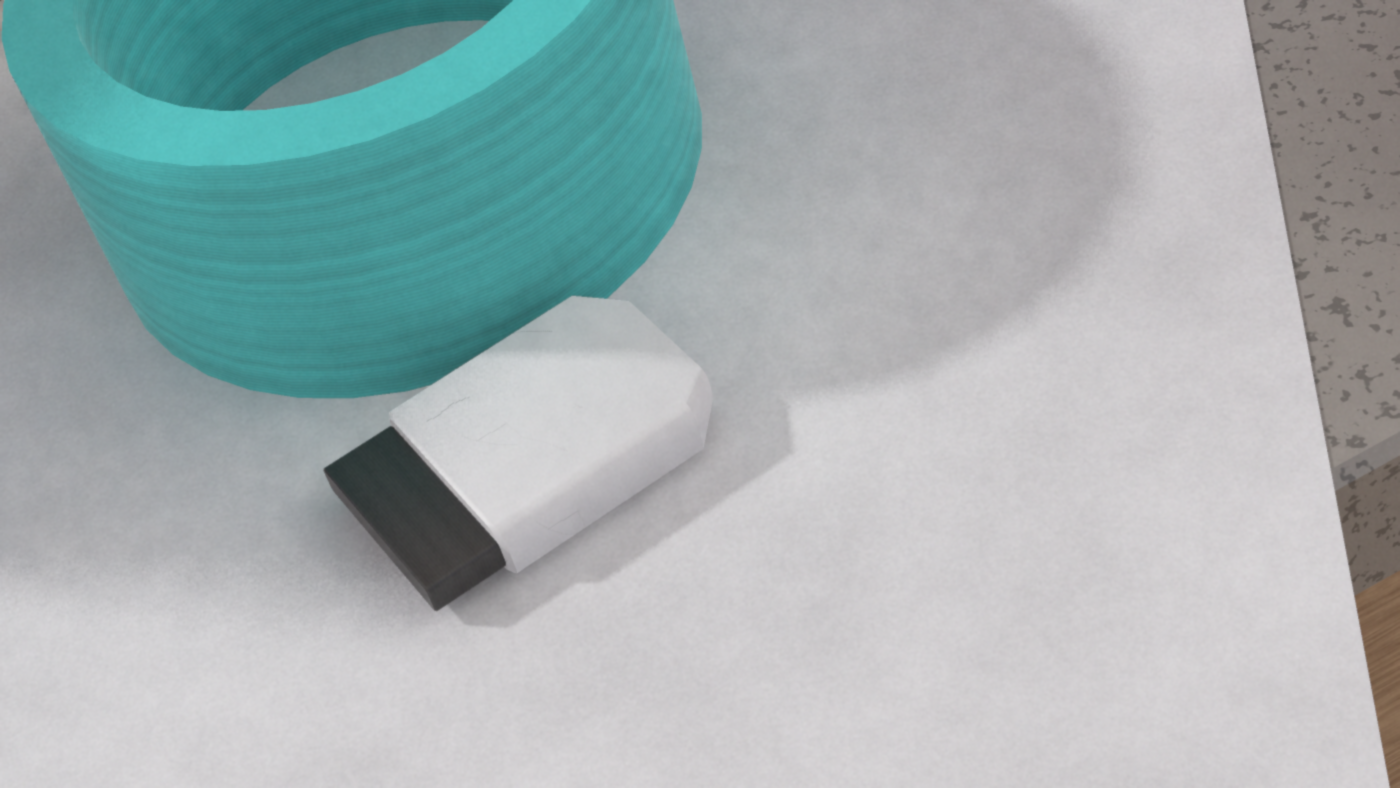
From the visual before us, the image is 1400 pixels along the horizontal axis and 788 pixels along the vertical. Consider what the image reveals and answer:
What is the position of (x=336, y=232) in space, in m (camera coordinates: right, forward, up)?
(-0.051, 0.340, 0.023)

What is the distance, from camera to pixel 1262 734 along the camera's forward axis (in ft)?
0.977

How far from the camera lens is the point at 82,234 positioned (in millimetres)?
404

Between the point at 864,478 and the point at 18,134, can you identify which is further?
the point at 18,134

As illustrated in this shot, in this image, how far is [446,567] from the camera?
12.99 inches

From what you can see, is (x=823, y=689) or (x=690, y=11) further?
(x=690, y=11)

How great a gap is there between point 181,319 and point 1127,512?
0.143 m

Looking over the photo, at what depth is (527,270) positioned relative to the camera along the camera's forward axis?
0.356 metres

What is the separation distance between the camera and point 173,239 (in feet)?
1.143

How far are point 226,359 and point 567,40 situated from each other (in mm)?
74

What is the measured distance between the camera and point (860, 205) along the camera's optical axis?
14.68 inches

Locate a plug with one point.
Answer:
(525,445)

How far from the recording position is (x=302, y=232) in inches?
13.40

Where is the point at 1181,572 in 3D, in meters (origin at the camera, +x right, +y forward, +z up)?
(0.062, 0.316, -0.023)

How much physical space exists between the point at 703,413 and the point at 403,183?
0.172 feet

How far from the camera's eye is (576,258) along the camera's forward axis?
0.361m

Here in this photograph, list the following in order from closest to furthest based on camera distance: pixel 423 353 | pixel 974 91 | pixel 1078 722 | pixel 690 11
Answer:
pixel 1078 722, pixel 423 353, pixel 974 91, pixel 690 11
